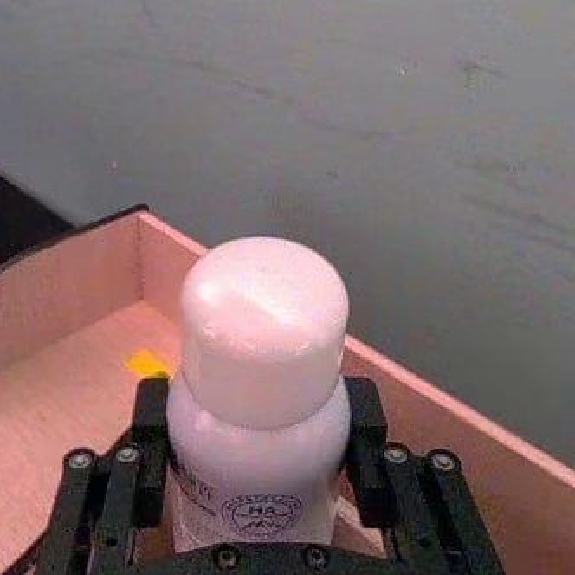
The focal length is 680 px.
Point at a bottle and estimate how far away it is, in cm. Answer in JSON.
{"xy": [257, 400], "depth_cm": 13.0}
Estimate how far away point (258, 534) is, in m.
0.146
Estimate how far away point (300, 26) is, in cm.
35.3
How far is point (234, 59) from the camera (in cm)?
39.5
